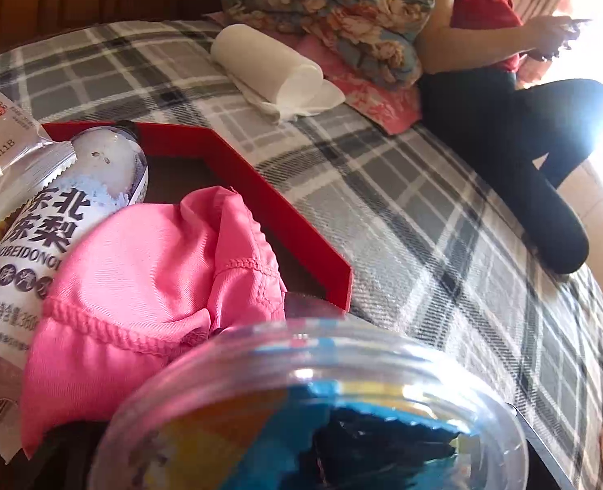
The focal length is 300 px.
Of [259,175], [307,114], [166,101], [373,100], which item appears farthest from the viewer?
[373,100]

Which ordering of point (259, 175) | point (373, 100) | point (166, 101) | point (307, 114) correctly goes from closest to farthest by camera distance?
point (259, 175)
point (166, 101)
point (307, 114)
point (373, 100)

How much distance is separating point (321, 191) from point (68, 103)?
0.274m

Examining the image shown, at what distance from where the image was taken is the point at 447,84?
519 millimetres

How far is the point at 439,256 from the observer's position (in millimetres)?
290

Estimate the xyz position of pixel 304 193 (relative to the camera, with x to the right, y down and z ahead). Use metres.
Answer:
(0.003, -0.044, 0.258)

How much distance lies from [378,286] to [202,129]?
18.2cm

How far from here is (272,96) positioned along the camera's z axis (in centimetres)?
31.2

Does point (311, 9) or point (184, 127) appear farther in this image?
point (311, 9)

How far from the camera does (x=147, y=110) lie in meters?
0.244

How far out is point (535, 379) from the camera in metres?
0.245

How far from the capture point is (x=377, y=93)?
17.73 inches

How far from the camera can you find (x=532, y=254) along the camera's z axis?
0.448m

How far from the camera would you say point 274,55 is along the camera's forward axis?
0.995 ft

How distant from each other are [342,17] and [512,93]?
0.427 meters

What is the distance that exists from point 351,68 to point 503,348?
476 millimetres

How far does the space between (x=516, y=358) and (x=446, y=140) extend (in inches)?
18.98

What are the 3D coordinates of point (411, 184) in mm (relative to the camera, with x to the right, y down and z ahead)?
(142, -79, 364)

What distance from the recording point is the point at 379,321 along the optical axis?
20.5 centimetres

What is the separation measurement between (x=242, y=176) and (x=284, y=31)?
422 millimetres

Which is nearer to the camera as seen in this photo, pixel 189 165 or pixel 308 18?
pixel 189 165

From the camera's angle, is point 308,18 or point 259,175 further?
point 308,18

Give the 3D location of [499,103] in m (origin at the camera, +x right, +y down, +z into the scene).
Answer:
(0.427, -0.309, 0.494)
